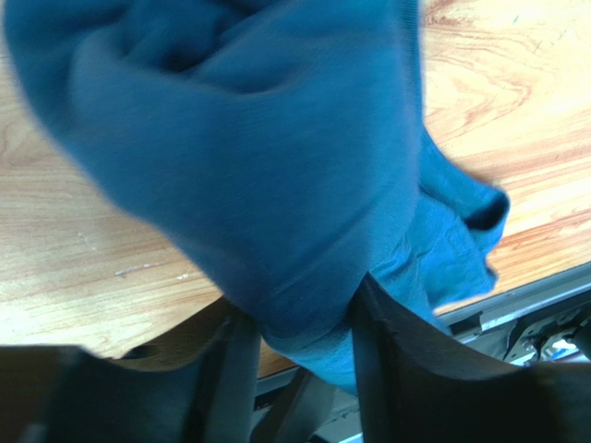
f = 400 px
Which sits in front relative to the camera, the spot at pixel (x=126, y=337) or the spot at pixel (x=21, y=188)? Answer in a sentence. It looks like the spot at pixel (x=21, y=188) is nearer.
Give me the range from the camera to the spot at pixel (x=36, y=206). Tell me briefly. About 12.6 cm.
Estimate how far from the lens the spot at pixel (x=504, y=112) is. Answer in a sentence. I'd say 17.3 cm.
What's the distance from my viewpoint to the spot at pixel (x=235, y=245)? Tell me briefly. Approximately 10.9 cm.
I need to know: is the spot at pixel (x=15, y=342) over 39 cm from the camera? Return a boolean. false
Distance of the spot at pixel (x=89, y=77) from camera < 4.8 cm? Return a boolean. false
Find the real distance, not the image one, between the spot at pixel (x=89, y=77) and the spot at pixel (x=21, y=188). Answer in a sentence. I get 4.5 cm.
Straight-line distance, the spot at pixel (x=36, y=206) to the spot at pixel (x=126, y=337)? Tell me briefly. Roughly 7.8 cm.
